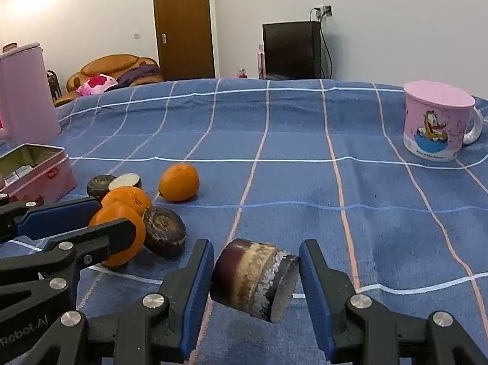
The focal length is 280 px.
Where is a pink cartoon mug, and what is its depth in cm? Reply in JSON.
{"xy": [438, 109], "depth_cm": 27.2}
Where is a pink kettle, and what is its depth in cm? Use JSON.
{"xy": [25, 103], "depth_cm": 41.1}
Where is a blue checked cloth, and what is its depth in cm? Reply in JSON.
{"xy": [481, 267], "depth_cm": 14.6}
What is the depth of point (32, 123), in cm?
43.4
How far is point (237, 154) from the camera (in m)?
0.342
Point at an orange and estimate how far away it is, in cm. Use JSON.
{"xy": [180, 179], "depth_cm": 25.0}
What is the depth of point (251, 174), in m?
0.298
